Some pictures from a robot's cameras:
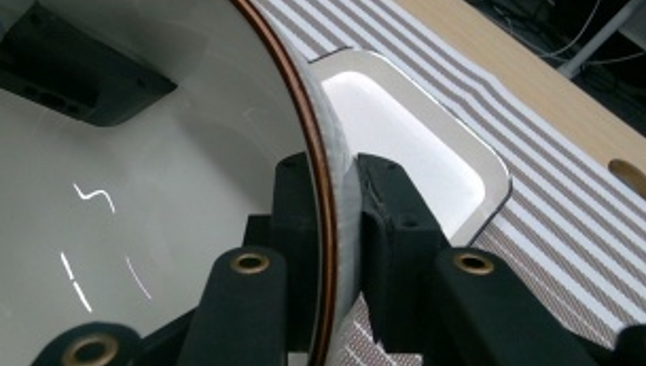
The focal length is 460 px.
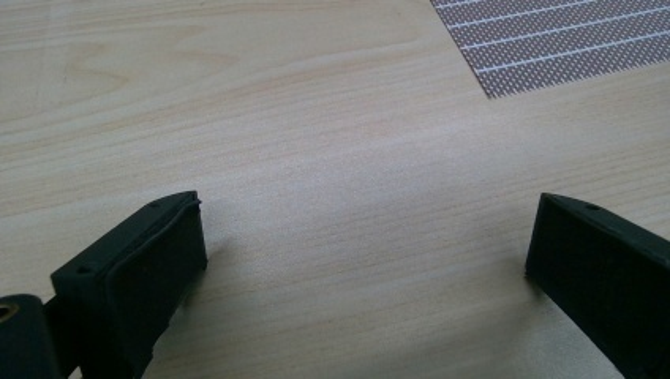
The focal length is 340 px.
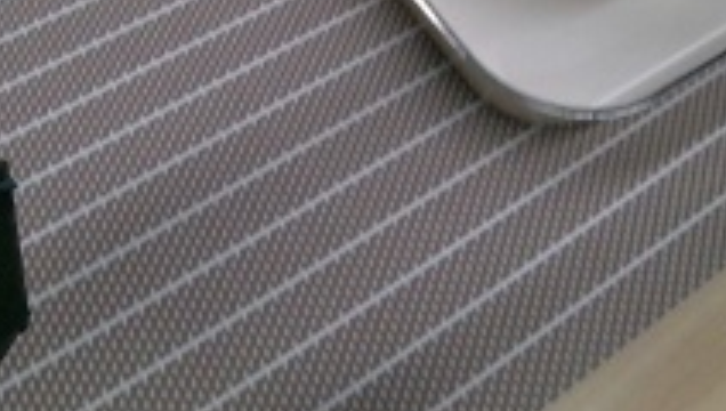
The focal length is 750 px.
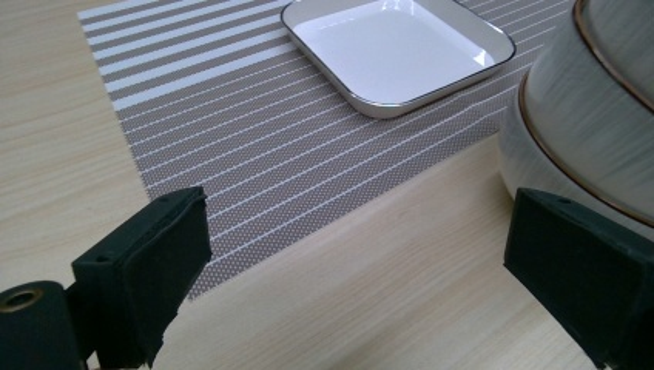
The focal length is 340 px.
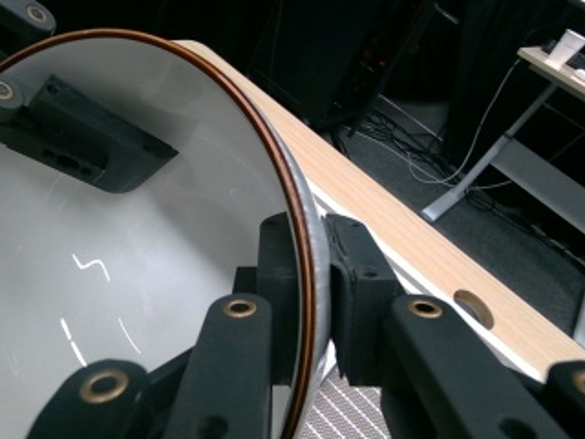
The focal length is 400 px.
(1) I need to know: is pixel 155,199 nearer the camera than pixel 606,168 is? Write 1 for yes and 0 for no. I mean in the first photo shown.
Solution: 1
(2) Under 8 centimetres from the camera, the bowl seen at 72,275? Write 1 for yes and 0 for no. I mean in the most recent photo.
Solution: 0
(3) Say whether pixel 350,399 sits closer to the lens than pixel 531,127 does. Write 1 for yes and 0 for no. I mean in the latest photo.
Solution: 1
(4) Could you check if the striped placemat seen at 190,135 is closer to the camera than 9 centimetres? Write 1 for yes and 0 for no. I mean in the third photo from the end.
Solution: 0
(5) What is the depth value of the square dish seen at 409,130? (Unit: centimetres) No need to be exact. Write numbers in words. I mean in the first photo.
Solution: Thirty-three centimetres
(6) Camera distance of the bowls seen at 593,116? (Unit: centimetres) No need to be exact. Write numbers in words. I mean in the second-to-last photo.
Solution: Twelve centimetres
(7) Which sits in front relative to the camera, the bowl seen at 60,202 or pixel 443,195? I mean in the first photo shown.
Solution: The bowl seen at 60,202
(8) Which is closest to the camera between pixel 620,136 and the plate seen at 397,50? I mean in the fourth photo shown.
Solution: Pixel 620,136
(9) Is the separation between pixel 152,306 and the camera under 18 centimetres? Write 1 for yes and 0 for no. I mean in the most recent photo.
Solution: 1
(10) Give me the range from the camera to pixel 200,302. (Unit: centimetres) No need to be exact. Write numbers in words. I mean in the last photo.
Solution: Thirteen centimetres
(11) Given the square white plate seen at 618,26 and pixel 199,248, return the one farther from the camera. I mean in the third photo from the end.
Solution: The square white plate seen at 618,26
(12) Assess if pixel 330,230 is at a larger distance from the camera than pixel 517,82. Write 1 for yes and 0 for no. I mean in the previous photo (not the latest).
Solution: 0
